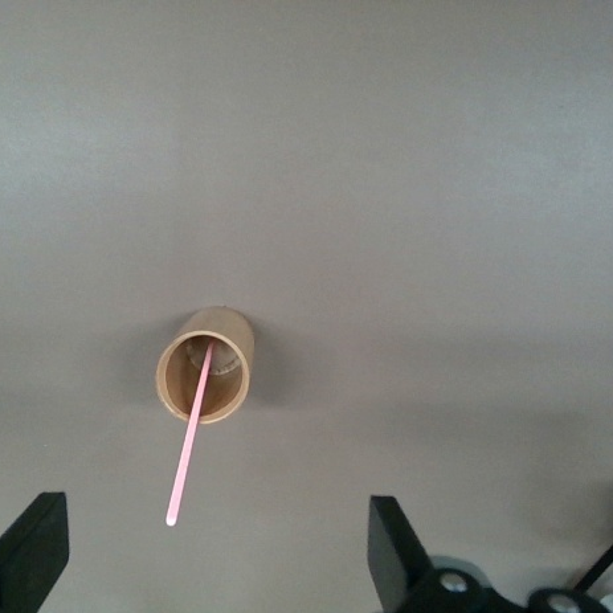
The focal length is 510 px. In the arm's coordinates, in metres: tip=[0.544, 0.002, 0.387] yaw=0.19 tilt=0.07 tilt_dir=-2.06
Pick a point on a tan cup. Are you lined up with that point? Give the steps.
Tan cup: at (179, 367)
Going straight down, the gripper lands at: (259, 314)
Gap right in the picture ≈ -0.075 m
Gap up in the picture ≈ -0.040 m
Picture right, in the arm's axes = (cos(yaw), sin(yaw)) = (cos(0.19), sin(0.19)) = (0.982, 0.189)
Picture up, in the arm's axes = (-sin(yaw), cos(yaw)) = (-0.189, 0.982)
Move = gap right × picture right + gap up × picture up = -0.075 × (0.982, 0.189) + (-0.040) × (-0.189, 0.982) = (-0.066, -0.053) m
Goal = tip + move = (0.544, 0.002) + (-0.066, -0.053) = (0.478, -0.051) m
Length of the move = √((-0.066)² + (-0.053)²) = 0.085 m
Lined up (within 0.02 m)? 0.085 ≥ 0.02, so no
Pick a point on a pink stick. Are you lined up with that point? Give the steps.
Pink stick: at (205, 367)
Going straight down, the gripper lands at: (259, 314)
Gap right in the picture ≈ -0.048 m
Gap up in the picture ≈ -0.037 m
Picture right, in the arm's axes = (cos(yaw), sin(yaw)) = (cos(0.19), sin(0.19)) = (0.982, 0.189)
Picture up, in the arm's axes = (-sin(yaw), cos(yaw)) = (-0.189, 0.982)
Move = gap right × picture right + gap up × picture up = -0.048 × (0.982, 0.189) + (-0.037) × (-0.189, 0.982) = (-0.040, -0.045) m
Goal = tip + move = (0.544, 0.002) + (-0.040, -0.045) = (0.504, -0.043) m
Length of the move = √((-0.040)² + (-0.045)²) = 0.060 m
Lined up (within 0.02 m)? 0.060 ≥ 0.02, so no
